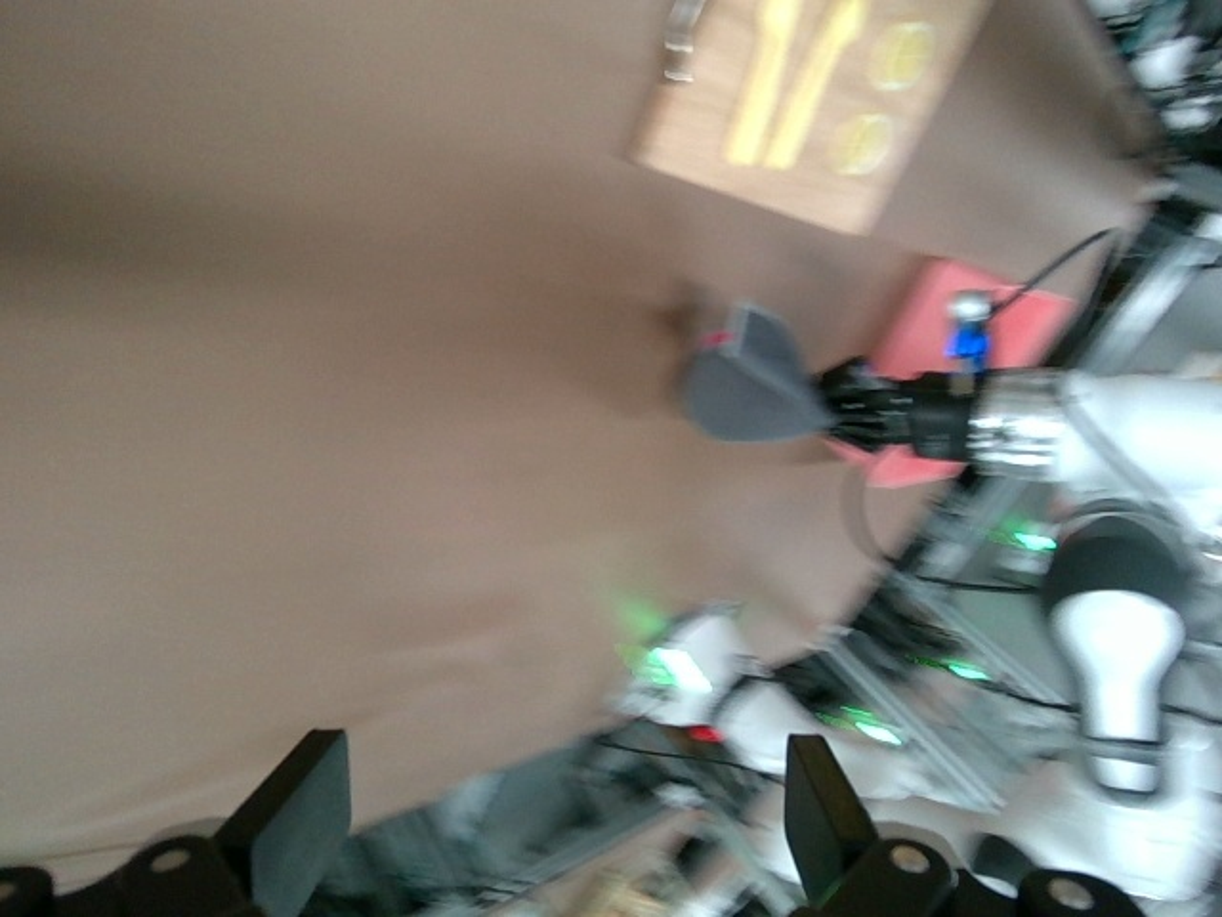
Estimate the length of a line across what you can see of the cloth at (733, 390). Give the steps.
Actual size ≈ 12.0 cm
Edge pixels: (684, 414), (800, 358)
Size in the image = √((800 - 684)² + (414 - 358)²) = 129 px
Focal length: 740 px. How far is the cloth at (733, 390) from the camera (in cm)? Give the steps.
Distance = focal length · actual size / size in the image = 740 · 12.0 / 129 = 68.8 cm
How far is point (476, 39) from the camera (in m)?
0.457
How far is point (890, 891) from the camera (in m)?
0.097
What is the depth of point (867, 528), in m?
1.460
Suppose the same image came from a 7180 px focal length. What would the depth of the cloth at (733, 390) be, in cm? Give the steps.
Distance = focal length · actual size / size in the image = 7180 · 12.0 / 129 = 667.9 cm
